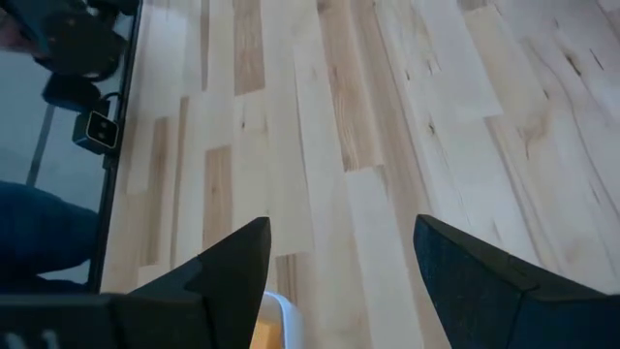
Gripper needs to go left or right to reach the orange block? -> left
How far is the orange block in front of your fingers, counting only the direction they point (inches)? Round it. Spell it out. -> five inches
How much higher or lower than the tool line is the orange block, as seen by the wrist camera (inches)? Round it. Spell it out. -> seven inches down
